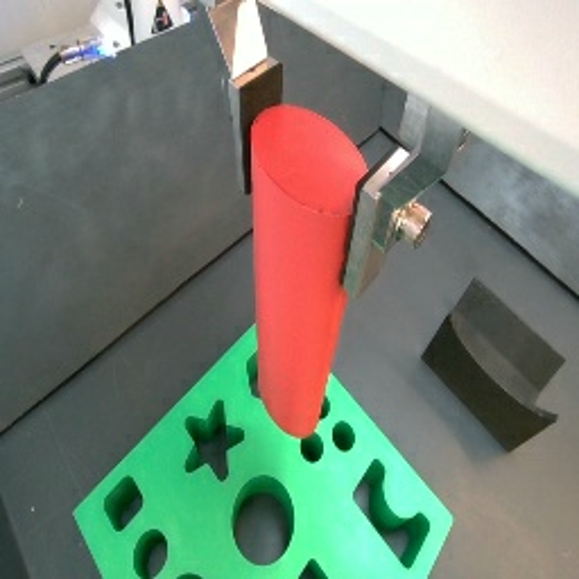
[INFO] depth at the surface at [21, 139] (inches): 13.1
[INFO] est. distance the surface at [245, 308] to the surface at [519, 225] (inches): 16.2
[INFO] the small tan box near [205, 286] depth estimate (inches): No small tan box in view.
